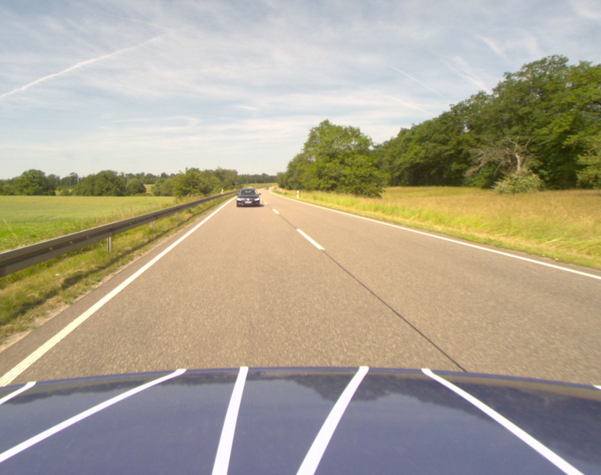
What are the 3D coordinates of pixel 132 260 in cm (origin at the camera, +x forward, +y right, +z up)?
(789, -396, -54)

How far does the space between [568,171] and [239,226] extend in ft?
207

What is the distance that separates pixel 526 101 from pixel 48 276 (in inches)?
3032

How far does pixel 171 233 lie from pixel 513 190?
38056 mm

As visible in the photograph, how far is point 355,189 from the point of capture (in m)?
61.9

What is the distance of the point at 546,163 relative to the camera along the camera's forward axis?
6545cm

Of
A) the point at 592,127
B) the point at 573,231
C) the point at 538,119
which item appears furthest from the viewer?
the point at 538,119

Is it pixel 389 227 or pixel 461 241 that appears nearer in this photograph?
pixel 461 241

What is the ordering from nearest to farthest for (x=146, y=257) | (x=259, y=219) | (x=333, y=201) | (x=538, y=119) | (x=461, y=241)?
(x=146, y=257)
(x=461, y=241)
(x=259, y=219)
(x=333, y=201)
(x=538, y=119)

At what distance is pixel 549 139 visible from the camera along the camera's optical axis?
6166 centimetres

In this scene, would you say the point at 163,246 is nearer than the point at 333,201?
Yes

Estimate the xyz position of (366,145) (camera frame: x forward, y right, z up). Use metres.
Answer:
(60.96, 10.61, 15.74)

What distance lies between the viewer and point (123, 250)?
935 cm

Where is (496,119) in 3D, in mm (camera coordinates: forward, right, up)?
(72013, 36391, 22820)

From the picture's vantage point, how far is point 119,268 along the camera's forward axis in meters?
7.12

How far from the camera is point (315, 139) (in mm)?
63152

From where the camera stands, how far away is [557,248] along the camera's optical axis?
10.5 metres

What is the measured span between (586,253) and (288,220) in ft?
33.9

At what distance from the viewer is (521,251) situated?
951 centimetres

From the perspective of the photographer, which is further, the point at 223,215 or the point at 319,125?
the point at 319,125

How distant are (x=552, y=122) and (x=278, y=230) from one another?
6758 centimetres

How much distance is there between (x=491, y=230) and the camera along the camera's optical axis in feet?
43.2

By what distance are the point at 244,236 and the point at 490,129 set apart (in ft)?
228
